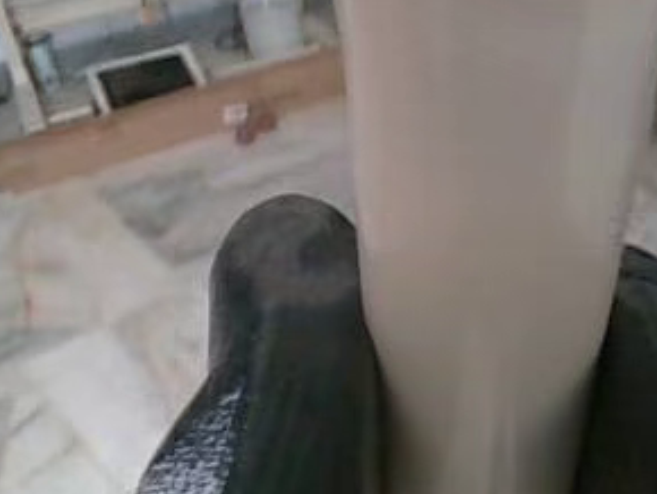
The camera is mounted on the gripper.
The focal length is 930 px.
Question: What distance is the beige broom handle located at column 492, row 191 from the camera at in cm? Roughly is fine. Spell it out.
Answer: Six centimetres.

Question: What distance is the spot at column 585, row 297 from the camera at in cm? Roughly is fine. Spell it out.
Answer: Seven centimetres.

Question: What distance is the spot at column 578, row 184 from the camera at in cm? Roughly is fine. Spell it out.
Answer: Six centimetres.

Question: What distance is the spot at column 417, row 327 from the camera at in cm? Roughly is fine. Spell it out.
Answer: Seven centimetres.

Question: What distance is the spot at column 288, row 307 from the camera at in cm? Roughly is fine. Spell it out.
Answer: Eight centimetres.

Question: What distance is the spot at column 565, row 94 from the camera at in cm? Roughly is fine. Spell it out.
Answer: Six centimetres.

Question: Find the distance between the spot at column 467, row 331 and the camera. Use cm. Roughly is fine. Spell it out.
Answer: Seven centimetres.

